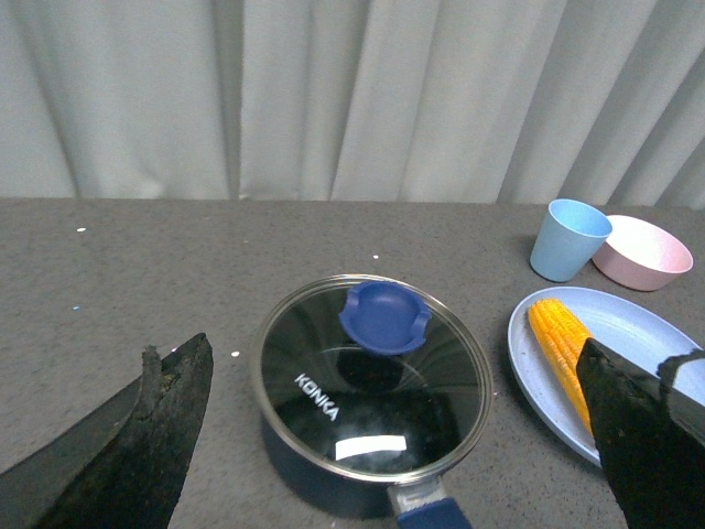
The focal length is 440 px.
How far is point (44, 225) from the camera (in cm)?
49.8
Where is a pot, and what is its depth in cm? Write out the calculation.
Position in the image: (372, 380)
Edges: (252, 377), (486, 419)
Span in pixels = √((486 − 252)² + (419 − 377)²) = 238 px
Real span ≈ 15.7 cm
Depth = focal length × real span ÷ span in pixels = 440 × 15.7 ÷ 238 = 29.0 cm
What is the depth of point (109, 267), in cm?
46.5
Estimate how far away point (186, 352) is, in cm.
8.9
